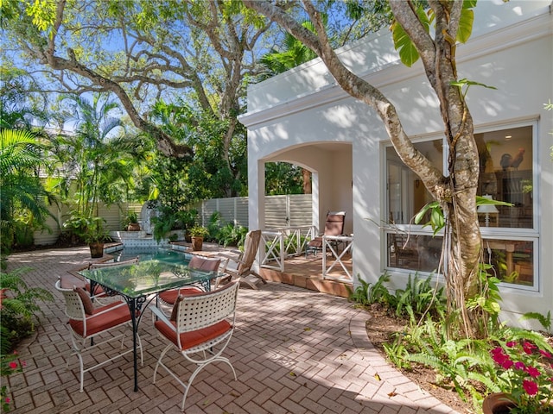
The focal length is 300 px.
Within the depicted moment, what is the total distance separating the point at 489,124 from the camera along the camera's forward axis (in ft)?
14.5

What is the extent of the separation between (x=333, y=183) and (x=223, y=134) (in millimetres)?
6618

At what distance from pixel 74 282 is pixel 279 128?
17.2ft

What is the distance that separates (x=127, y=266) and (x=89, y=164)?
9701mm

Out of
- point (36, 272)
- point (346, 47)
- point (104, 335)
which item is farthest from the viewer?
point (36, 272)

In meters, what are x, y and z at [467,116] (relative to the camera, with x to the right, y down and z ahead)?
(2.00, -0.95, 3.15)

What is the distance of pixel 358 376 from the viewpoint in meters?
3.24

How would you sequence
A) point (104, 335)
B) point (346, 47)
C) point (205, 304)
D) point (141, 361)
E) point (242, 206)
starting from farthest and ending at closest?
1. point (242, 206)
2. point (346, 47)
3. point (104, 335)
4. point (141, 361)
5. point (205, 304)

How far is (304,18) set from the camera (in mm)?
12016

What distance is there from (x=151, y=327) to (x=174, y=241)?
31.1 feet

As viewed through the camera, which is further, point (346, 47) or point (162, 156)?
point (162, 156)

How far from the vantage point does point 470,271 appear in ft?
11.2

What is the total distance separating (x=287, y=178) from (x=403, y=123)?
34.4ft

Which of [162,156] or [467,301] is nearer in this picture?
[467,301]

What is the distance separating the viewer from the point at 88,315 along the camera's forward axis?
3.29 meters

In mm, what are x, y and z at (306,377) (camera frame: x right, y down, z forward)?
(324, 1852, 3270)

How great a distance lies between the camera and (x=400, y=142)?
344 cm

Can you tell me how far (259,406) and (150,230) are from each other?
46.5 feet

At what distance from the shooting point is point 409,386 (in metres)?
3.02

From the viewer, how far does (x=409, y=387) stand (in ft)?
9.86

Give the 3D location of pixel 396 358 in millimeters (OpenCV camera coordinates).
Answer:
(1359, 1722, 3420)

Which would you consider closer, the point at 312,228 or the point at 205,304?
the point at 205,304

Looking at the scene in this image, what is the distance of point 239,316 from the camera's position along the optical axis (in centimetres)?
512
